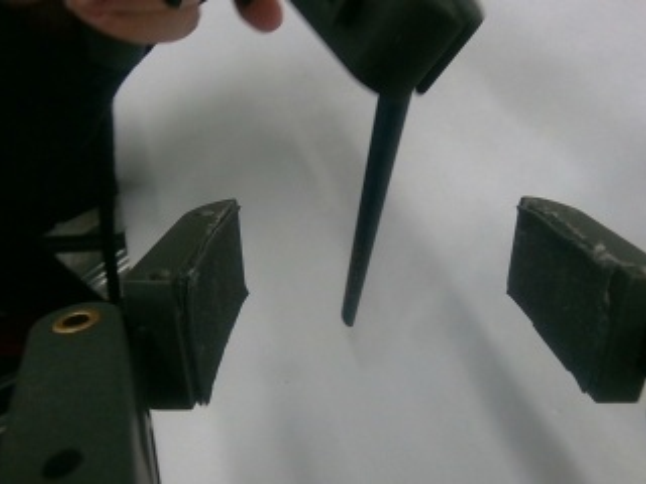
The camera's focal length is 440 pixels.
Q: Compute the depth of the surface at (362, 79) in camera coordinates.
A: Roughly 0.093m from the viewpoint.
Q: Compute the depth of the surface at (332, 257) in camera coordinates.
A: Roughly 0.207m from the viewpoint.
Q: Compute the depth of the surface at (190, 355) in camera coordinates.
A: Roughly 0.075m from the viewpoint.
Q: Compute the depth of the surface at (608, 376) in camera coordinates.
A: Roughly 0.073m from the viewpoint.
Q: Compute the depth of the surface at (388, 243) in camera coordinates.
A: Roughly 0.197m from the viewpoint.
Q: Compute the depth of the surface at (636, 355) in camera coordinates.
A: Roughly 0.071m from the viewpoint.
